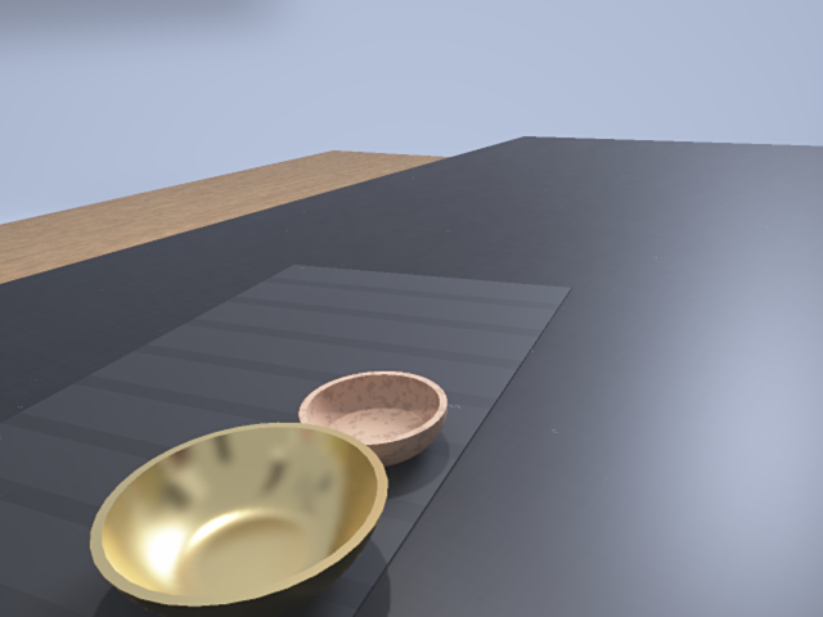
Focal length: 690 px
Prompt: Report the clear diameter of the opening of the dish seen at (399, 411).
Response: 0.051 metres.

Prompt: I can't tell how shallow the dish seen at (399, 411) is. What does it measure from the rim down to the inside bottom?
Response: 0.013 metres.

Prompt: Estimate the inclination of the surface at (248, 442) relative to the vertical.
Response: 22°.

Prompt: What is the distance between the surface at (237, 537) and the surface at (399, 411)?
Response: 0.089 metres.

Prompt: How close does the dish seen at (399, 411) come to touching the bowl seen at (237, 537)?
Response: 0.007 metres.

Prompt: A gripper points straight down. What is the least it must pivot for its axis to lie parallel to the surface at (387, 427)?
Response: 90°.

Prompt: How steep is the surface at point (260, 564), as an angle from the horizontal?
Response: 0°.

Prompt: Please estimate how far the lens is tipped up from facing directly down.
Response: 69°.

